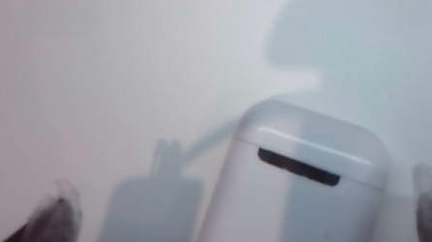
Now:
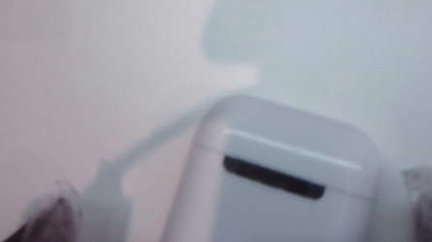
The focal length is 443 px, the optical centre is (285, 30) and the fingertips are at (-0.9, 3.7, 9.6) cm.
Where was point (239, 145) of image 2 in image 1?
[271, 140]
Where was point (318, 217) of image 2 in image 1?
[333, 200]
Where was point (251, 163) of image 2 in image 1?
[280, 155]
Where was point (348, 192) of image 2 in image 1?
[359, 182]
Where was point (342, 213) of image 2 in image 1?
[353, 198]
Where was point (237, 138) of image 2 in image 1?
[269, 134]
